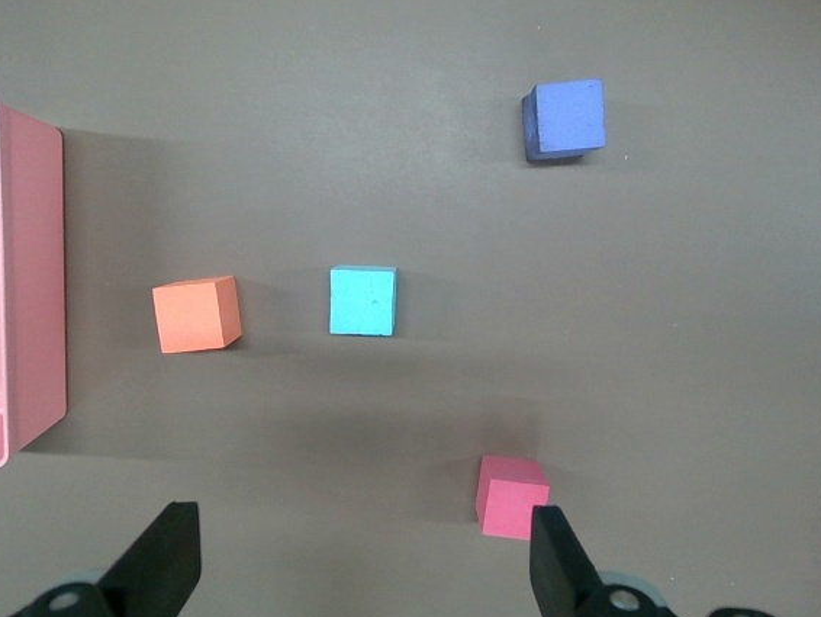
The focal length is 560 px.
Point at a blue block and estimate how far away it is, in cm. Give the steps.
Location: (564, 113)
Opposite edges: (524, 124), (603, 116)
Size in the image = sqrt((603 - 524)^2 + (124 - 116)^2) = 79 px
True size ≈ 7.1 cm
Depth = focal length * true size / size in the image = 560 * 7.1 / 79 = 50.3 cm
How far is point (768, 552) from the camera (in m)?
0.615
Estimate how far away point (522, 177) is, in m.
0.560
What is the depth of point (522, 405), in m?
0.593
